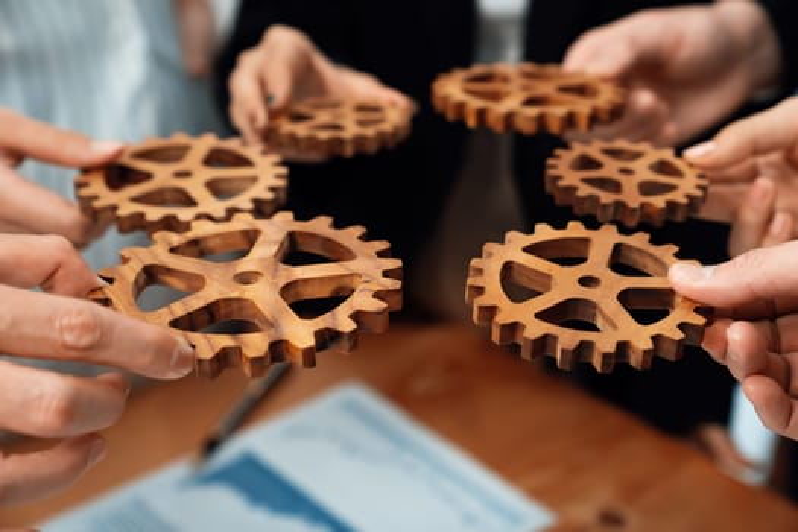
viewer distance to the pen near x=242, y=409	61.4 centimeters.
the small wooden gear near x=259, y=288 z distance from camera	41.5 centimeters.
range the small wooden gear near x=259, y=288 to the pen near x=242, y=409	20.9 centimeters.
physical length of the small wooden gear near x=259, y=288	9.6 centimeters.
